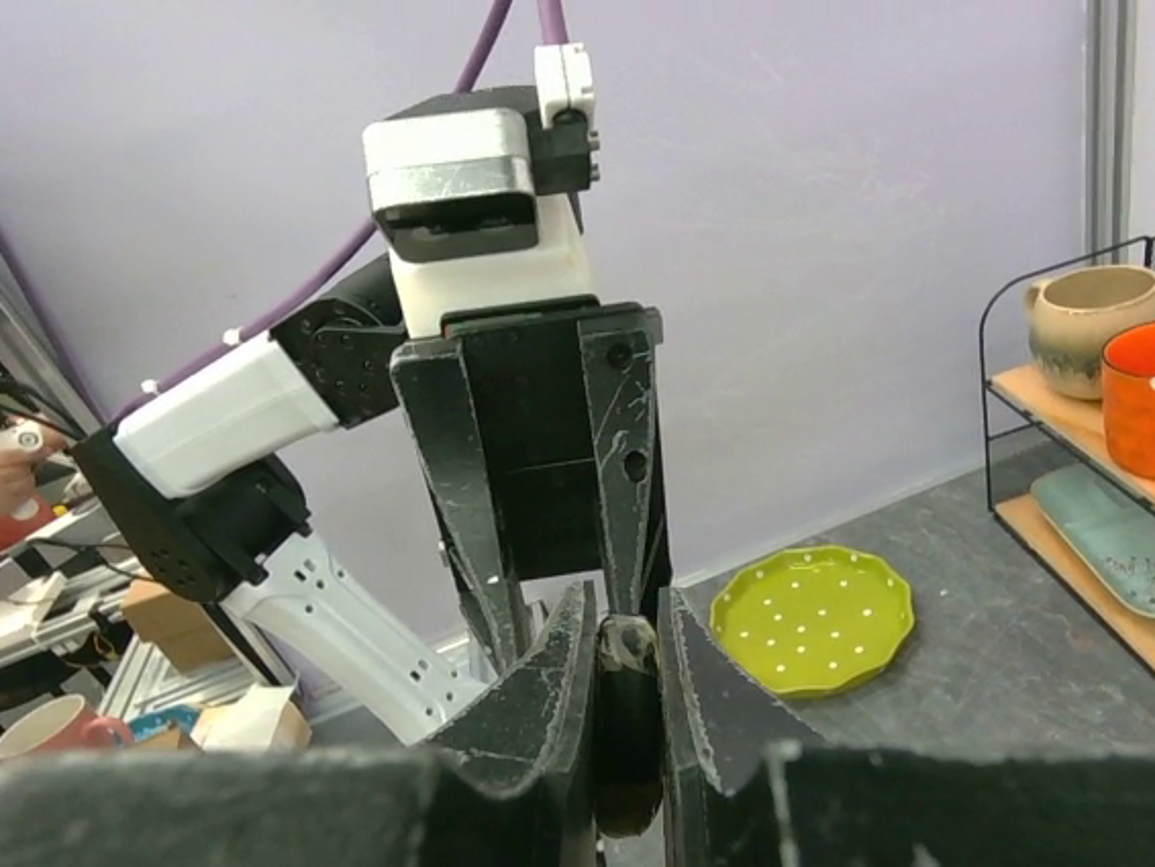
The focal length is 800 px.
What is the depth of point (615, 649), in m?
0.13
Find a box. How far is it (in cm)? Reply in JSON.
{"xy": [164, 621], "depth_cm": 97.5}
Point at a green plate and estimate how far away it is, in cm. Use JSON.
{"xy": [813, 621], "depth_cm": 77.4}
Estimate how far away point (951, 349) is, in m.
0.90
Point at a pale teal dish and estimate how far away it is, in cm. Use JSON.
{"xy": [1151, 570], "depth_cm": 68.0}
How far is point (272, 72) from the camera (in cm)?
63.2
